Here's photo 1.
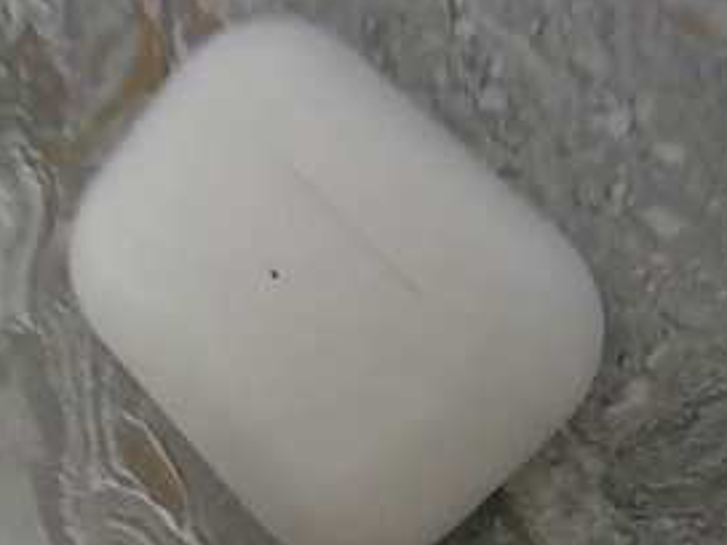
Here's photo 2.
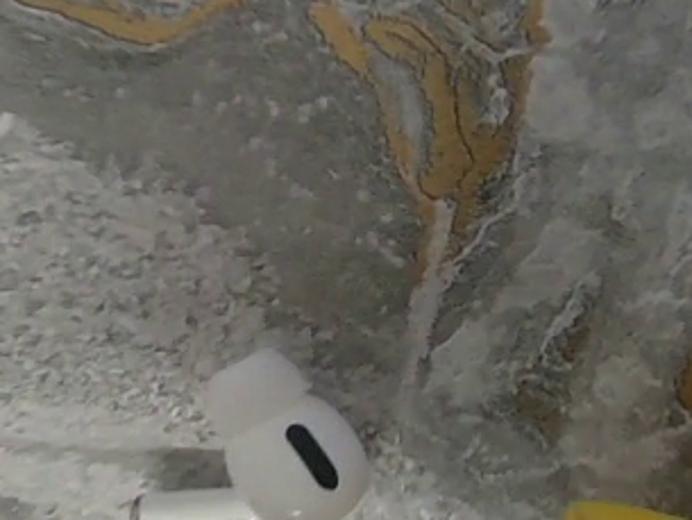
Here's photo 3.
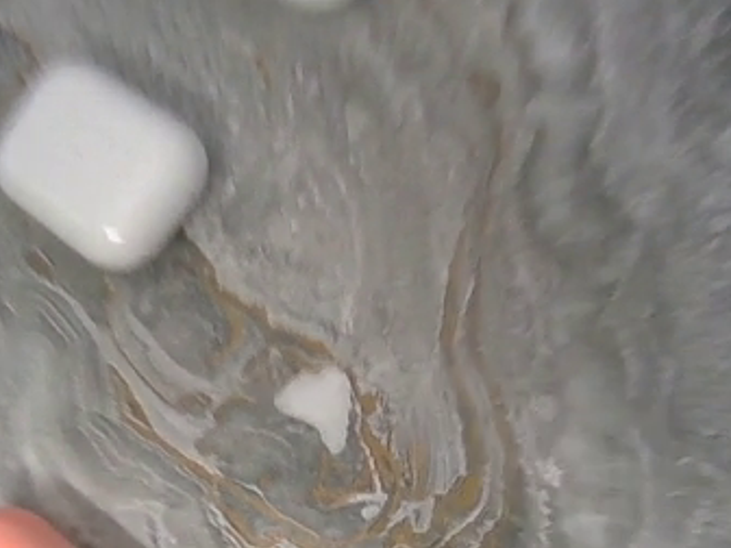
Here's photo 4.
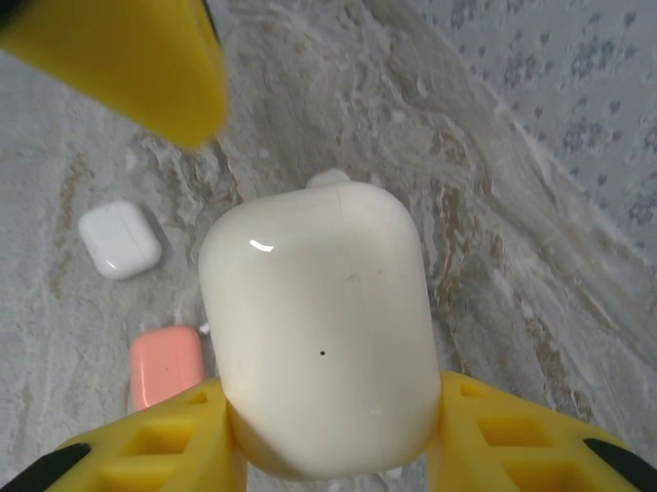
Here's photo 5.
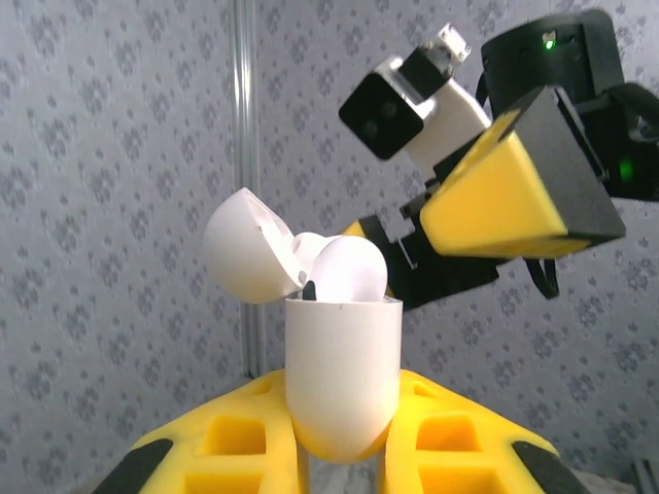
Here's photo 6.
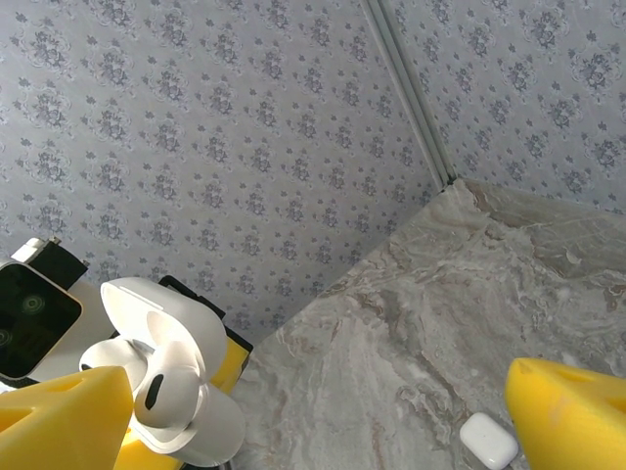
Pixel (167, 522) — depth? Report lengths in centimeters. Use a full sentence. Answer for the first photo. The camera sees pixel (167, 522) at a depth of 13.1cm.
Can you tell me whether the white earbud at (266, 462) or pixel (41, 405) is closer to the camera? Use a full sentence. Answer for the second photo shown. Of the white earbud at (266, 462) and pixel (41, 405), nearest the camera position is the white earbud at (266, 462).
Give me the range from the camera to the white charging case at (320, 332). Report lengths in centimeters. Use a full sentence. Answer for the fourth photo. The picture puts the white charging case at (320, 332) at a depth of 7.3cm.
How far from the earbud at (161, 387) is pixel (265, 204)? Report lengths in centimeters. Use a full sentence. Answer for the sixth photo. Pixel (265, 204) and the earbud at (161, 387) are 68.8cm apart.
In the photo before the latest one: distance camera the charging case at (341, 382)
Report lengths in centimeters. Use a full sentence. The charging case at (341, 382) has a depth from the camera of 6.5cm.
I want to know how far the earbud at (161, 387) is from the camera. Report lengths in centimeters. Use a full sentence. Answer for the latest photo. Along the camera's viewing axis, the earbud at (161, 387) is 9.2cm out.
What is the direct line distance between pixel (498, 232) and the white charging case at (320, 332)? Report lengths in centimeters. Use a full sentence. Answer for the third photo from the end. The straight-line distance between pixel (498, 232) and the white charging case at (320, 332) is 39.1cm.
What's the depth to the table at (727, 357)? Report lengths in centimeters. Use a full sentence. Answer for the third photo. Measured from the camera, the table at (727, 357) is 19.4cm away.
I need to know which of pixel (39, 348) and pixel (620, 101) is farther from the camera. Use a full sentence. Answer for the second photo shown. Given pixel (39, 348) and pixel (620, 101), the farther one from the lens is pixel (39, 348).
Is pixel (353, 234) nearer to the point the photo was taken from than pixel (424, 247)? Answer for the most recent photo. no
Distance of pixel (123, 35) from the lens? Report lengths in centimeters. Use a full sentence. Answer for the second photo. The distance from the camera to pixel (123, 35) is 10.9cm.
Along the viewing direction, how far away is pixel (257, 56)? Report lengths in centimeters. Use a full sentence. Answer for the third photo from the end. The estimated depth of pixel (257, 56) from the camera is 43.8cm.
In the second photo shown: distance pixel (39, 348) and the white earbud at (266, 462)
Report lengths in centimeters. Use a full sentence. The segment joining pixel (39, 348) and the white earbud at (266, 462) has a length of 3.9cm.
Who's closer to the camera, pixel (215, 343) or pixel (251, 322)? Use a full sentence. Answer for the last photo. Comparing how far pixel (215, 343) and pixel (251, 322) are from the camera, the nearer is pixel (215, 343).
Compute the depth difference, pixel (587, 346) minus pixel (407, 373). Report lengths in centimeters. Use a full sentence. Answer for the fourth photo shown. The distance from the camera to pixel (587, 346) exceeds that to pixel (407, 373) by 30.7cm.
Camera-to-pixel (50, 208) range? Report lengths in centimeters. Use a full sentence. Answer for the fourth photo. The distance from the camera to pixel (50, 208) is 30.0cm.
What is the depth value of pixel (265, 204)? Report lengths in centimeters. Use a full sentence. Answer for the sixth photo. Relative to the camera, pixel (265, 204) sits at a depth of 77.0cm.
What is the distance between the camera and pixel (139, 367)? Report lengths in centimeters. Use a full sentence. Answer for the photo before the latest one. Seen from the camera, pixel (139, 367) lies at a depth of 68.8cm.
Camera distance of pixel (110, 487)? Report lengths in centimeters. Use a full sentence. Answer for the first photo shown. Pixel (110, 487) sits 13.4cm from the camera.
